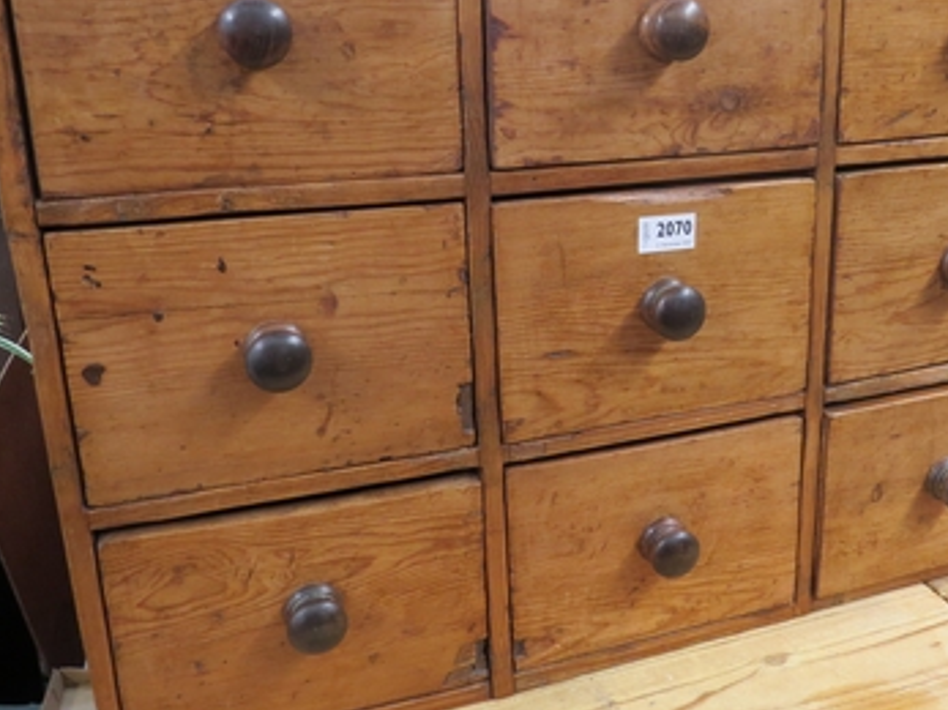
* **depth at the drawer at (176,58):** 0.62 m
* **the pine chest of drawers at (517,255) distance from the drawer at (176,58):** 0.21 m
